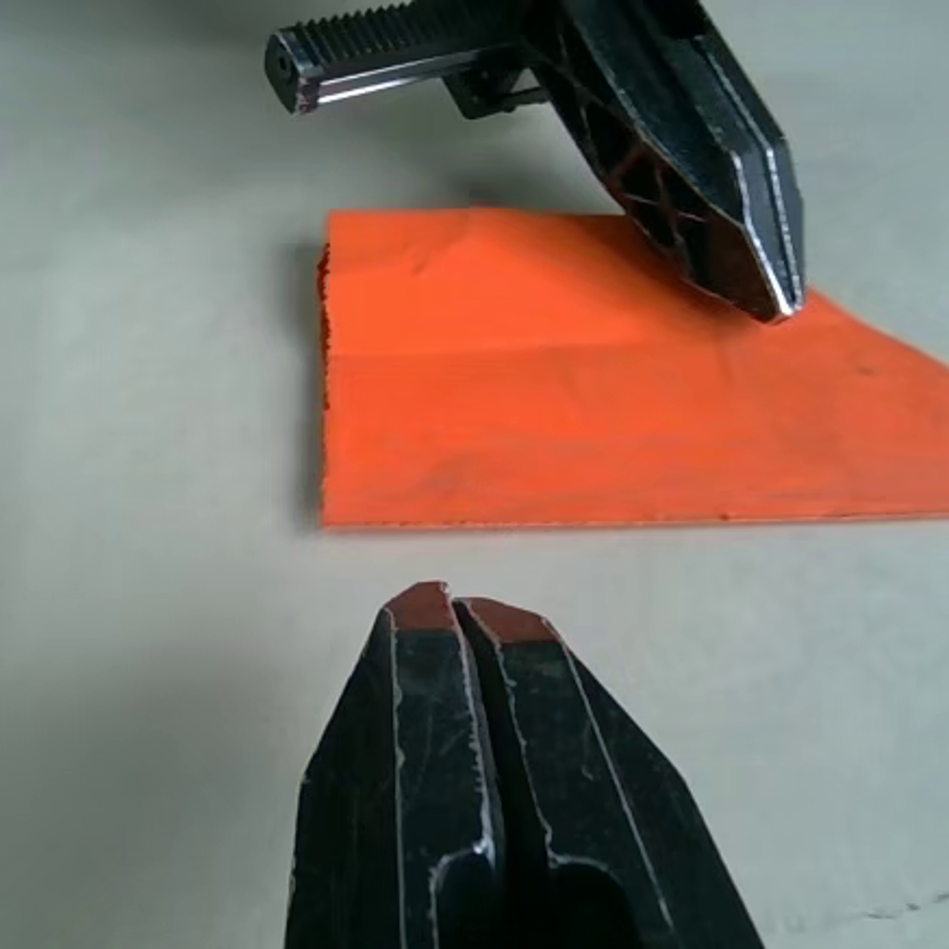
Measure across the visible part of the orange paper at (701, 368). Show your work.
Real size ≈ 11.5 cm
Edge pixels: (326, 368), (947, 368)
Size in the image = 947 − 326 = 621 px
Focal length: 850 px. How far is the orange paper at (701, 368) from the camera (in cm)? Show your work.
Depth = focal length × real size / size in the image = 850 × 11.5 / 621 = 15.7 cm
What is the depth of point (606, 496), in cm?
14.0
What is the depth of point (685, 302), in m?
0.159
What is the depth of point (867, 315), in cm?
15.7
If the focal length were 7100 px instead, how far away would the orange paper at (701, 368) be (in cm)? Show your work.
Depth = focal length × real size / size in the image = 7100 × 11.5 / 621 = 131.5 cm
